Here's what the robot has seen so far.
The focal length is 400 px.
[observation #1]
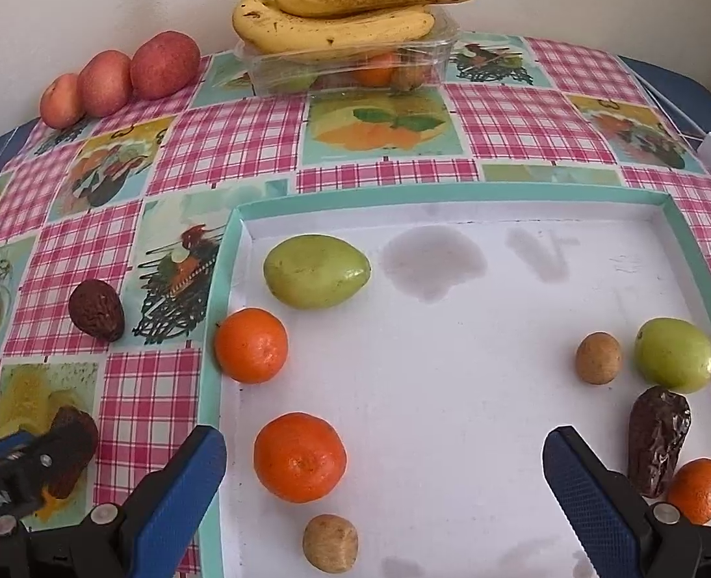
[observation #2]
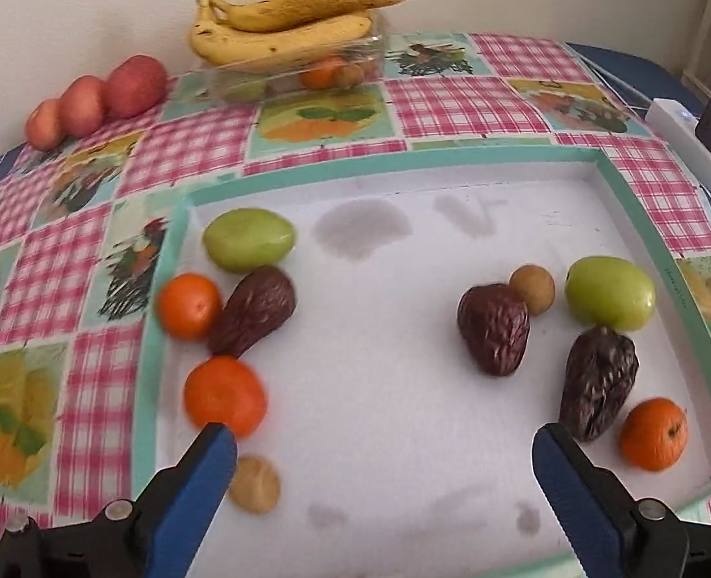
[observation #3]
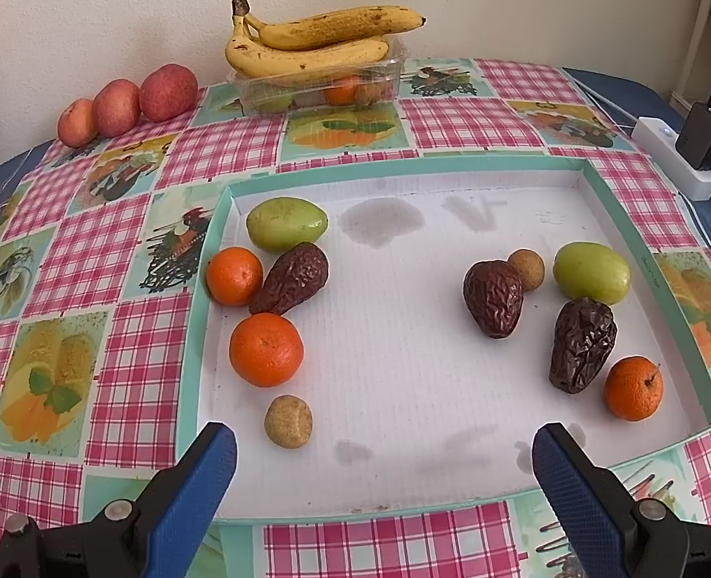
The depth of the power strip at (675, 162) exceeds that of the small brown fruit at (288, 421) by 119 mm.
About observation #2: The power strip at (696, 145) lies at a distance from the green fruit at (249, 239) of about 384 mm.
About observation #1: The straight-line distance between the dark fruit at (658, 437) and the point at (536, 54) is 402 mm.
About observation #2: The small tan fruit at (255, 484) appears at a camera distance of 146 mm.
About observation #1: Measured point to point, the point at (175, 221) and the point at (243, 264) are 78 mm apart.
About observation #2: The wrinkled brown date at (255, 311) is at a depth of 185 mm.
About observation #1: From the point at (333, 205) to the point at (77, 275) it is 198 mm.
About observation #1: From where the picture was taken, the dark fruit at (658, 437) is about 134 mm away.
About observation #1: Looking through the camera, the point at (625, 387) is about 174 mm away.
